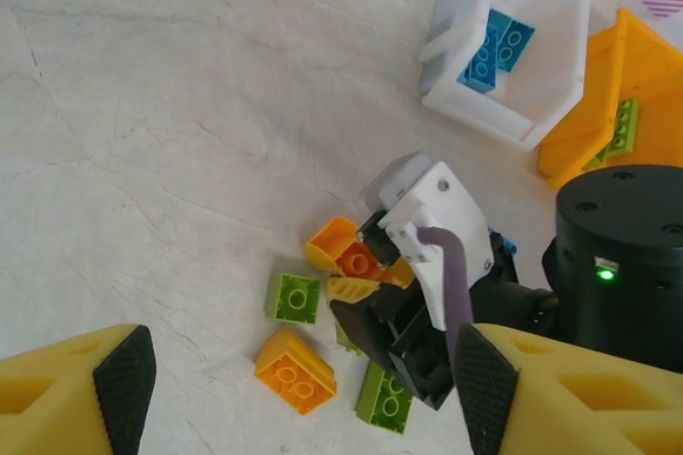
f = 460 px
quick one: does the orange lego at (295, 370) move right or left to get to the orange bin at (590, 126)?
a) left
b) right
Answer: b) right
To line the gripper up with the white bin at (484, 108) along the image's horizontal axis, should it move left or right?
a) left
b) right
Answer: b) right
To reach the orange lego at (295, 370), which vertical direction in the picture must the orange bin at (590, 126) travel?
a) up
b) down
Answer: b) down
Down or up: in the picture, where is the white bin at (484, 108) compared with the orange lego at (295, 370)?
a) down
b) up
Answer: b) up
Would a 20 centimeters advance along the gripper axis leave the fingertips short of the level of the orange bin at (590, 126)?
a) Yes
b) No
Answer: a) Yes
